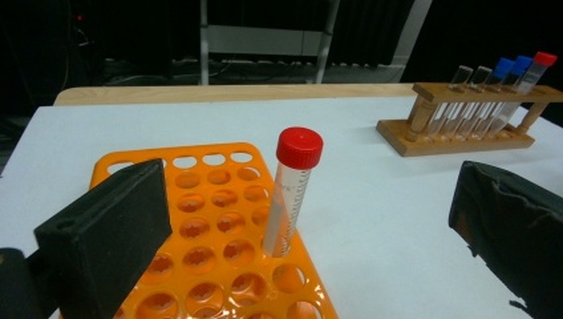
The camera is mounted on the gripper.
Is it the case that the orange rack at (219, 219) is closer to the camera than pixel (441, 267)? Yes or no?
Yes
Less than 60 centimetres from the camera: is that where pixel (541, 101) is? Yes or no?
Yes
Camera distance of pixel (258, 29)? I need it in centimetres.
168.0
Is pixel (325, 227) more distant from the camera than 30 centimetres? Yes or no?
No
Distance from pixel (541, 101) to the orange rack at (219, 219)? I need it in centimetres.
44.3
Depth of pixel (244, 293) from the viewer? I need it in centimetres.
15.1
